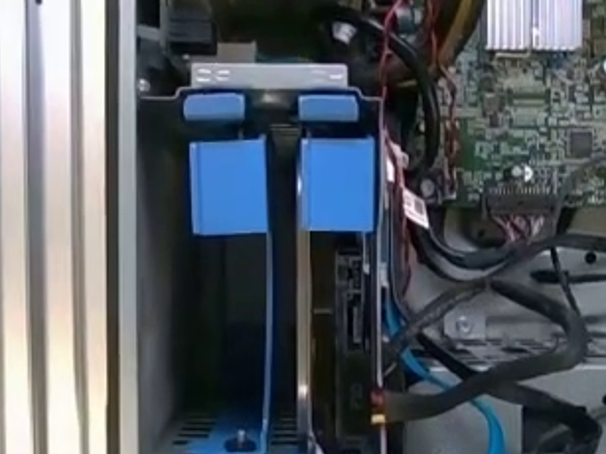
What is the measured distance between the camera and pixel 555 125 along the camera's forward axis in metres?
0.36

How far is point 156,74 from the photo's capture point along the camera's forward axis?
0.760 ft

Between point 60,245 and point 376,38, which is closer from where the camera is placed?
point 376,38

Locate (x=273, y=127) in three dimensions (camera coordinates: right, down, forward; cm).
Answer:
(-0.9, -2.9, 23.4)

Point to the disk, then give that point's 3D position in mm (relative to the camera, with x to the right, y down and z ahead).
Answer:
(344, 316), at (12, 26, 227)

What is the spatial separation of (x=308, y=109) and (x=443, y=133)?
0.503 ft

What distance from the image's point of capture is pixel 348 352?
0.23 metres

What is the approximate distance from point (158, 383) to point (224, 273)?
0.11 meters

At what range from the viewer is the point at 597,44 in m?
0.36

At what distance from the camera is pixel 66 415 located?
0.38m

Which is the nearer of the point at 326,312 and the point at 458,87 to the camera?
the point at 326,312

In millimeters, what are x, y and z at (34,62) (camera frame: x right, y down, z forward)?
(-129, -79, 383)

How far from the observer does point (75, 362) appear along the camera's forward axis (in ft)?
1.24

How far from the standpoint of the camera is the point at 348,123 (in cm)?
22.2

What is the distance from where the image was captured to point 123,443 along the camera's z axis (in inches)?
8.28

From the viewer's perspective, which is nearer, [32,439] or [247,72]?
[247,72]

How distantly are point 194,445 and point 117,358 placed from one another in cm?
4.9

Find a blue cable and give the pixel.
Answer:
[496,445]

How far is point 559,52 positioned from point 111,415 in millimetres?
263
